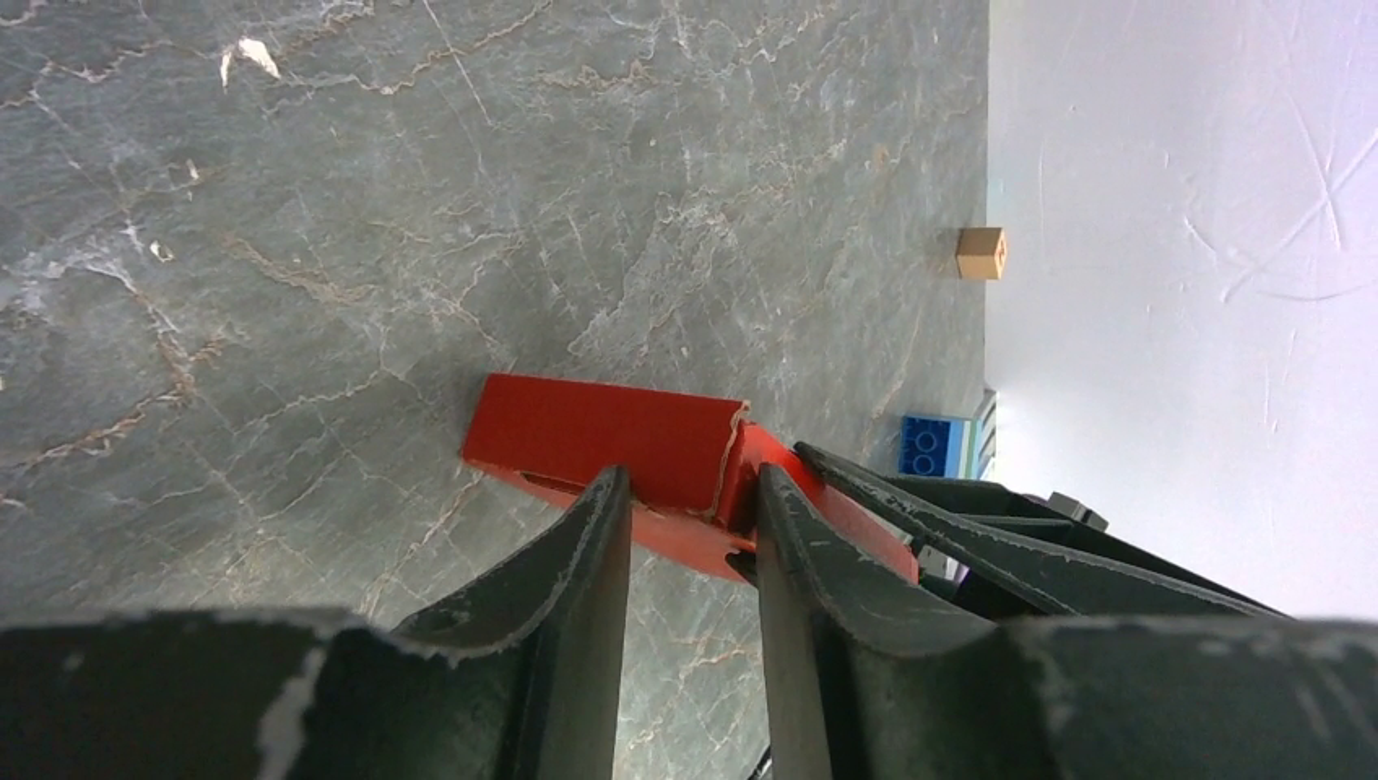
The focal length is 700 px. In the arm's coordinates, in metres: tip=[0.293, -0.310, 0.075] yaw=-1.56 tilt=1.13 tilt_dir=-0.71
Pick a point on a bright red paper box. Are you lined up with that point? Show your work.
Bright red paper box: at (585, 426)
Spot straight below the gripper: (690, 479)
Offset right in the picture ≈ -0.002 m
Offset up in the picture ≈ 0.009 m
Picture right, in the arm's axes = (cos(yaw), sin(yaw)) = (cos(-1.56), sin(-1.56)) = (0.011, -1.000)
Picture up, in the arm's axes = (-sin(yaw), cos(yaw)) = (1.000, 0.011)
Move = offset right × picture right + offset up × picture up = -0.002 × (0.011, -1.000) + 0.009 × (1.000, 0.011) = (0.009, 0.002) m
Target = tip + move = (0.293, -0.310) + (0.009, 0.002) = (0.302, -0.308) m
Length of the move = √(0.009² + 0.002²) = 0.009 m
Lined up (within 0.02 m)? 0.009 < 0.02, so yes
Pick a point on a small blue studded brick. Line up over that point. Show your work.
Small blue studded brick: at (930, 444)
Spot straight below the gripper: (690, 479)
Offset right in the picture ≈ 0.364 m
Offset up in the picture ≈ -0.064 m (measured in the arm's xy plane; from this camera angle, the point appears above the landing spot)
Picture right, in the arm's axes = (cos(yaw), sin(yaw)) = (cos(-1.56), sin(-1.56)) = (0.011, -1.000)
Picture up, in the arm's axes = (-sin(yaw), cos(yaw)) = (1.000, 0.011)
Move = offset right × picture right + offset up × picture up = 0.364 × (0.011, -1.000) + (-0.064) × (1.000, 0.011) = (-0.060, -0.365) m
Target = tip + move = (0.293, -0.310) + (-0.060, -0.365) = (0.233, -0.675) m
Length of the move = √((-0.060)² + (-0.365)²) = 0.370 m
Already lined up (within 0.02 m)? 0.370 ≥ 0.02, so no
